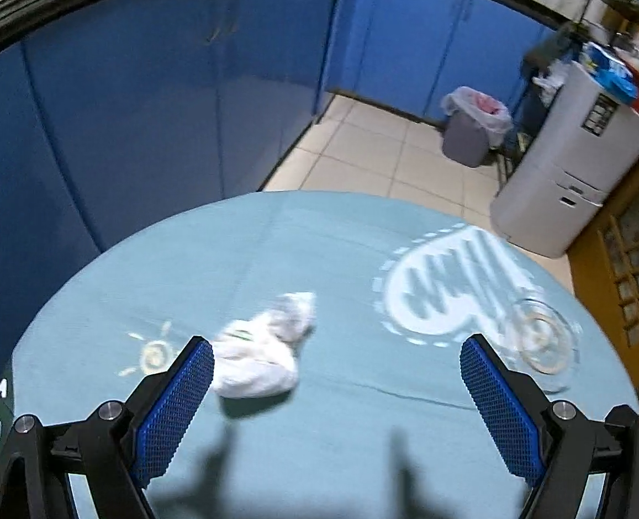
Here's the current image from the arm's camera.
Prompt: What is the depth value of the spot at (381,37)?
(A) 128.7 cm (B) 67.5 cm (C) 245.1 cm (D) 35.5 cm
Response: A

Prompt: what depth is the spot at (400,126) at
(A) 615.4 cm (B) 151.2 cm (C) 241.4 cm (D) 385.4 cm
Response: B

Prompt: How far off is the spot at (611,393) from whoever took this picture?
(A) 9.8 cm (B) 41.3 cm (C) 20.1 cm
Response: C

